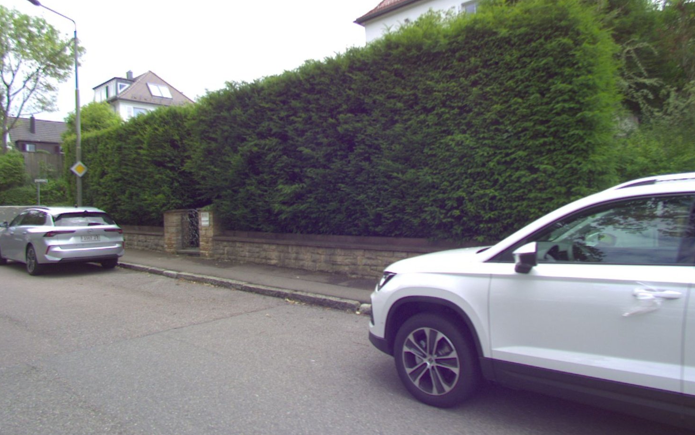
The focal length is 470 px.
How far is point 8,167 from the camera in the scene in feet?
99.8

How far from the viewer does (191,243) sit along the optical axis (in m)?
13.1

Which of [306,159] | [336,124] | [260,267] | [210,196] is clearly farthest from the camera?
[210,196]

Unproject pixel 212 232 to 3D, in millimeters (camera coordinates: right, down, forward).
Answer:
(-3262, 341, 11371)

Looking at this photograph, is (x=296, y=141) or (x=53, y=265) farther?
(x=53, y=265)

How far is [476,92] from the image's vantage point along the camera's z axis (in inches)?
266

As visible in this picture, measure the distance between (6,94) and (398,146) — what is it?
3556cm

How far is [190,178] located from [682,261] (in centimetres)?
1220

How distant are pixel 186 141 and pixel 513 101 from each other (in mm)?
8199

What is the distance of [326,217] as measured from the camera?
9037 mm

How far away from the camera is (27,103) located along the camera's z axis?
3214 centimetres

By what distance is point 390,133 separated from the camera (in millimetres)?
7804

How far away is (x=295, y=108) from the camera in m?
9.37

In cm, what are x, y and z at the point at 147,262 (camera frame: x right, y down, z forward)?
(-484, 105, 1141)

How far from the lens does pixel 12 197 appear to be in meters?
30.7

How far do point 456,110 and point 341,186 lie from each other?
2561mm

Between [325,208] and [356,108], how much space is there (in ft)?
6.21

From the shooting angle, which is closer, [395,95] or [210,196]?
[395,95]

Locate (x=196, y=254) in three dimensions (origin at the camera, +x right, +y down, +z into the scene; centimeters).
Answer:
(-383, 90, 1192)

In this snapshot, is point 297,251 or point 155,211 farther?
point 155,211

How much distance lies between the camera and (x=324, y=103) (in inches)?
344

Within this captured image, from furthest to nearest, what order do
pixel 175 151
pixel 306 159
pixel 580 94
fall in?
1. pixel 175 151
2. pixel 306 159
3. pixel 580 94

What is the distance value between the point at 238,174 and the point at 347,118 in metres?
3.41
